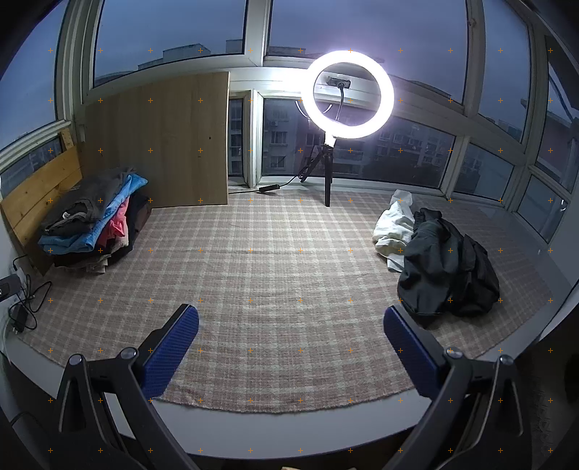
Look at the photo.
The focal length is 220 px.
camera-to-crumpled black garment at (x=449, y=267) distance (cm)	38
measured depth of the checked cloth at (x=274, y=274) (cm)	45
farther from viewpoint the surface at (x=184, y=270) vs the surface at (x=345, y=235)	surface at (x=345, y=235)
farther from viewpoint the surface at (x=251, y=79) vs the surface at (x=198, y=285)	surface at (x=251, y=79)
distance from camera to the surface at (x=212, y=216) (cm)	60
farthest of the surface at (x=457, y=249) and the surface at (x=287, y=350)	surface at (x=457, y=249)
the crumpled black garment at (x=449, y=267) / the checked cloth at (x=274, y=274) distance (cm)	37
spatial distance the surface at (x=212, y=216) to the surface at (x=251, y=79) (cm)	42
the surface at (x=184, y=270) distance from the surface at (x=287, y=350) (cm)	27
